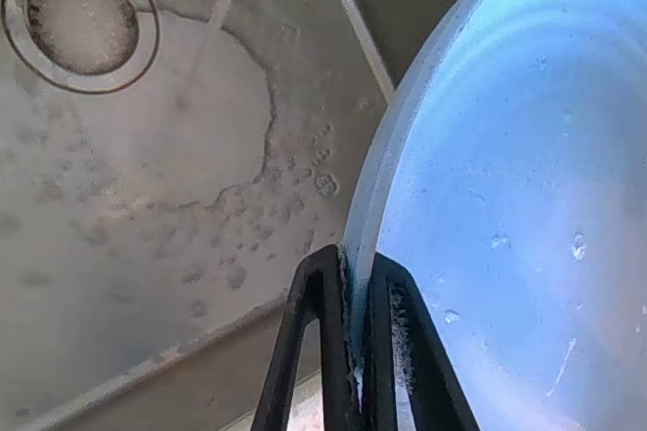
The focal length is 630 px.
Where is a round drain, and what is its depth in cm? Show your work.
Pixel: (79, 8)
Edge pixels: (3, 20), (157, 20)
Span in pixels = 157 - 3 = 154 px
Real span ≈ 11.4 cm
Depth = focal length · real span / span in pixels = 630 · 11.4 / 154 = 46.6 cm
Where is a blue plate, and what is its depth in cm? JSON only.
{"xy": [557, 200], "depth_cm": 18.4}
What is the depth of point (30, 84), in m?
0.457
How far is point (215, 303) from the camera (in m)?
0.499
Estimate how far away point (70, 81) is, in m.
0.469
